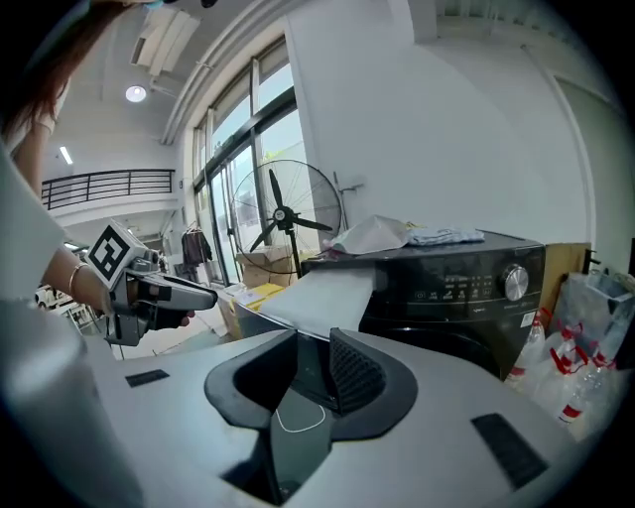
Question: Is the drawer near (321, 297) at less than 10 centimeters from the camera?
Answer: No

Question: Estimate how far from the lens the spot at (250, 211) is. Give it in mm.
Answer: 2050 millimeters

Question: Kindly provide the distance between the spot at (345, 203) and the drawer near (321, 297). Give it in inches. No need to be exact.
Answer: 36 inches

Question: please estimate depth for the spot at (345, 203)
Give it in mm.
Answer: 1034 millimeters

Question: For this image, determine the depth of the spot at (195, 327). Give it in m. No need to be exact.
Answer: 1.53 meters

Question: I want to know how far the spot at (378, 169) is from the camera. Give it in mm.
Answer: 862 millimeters

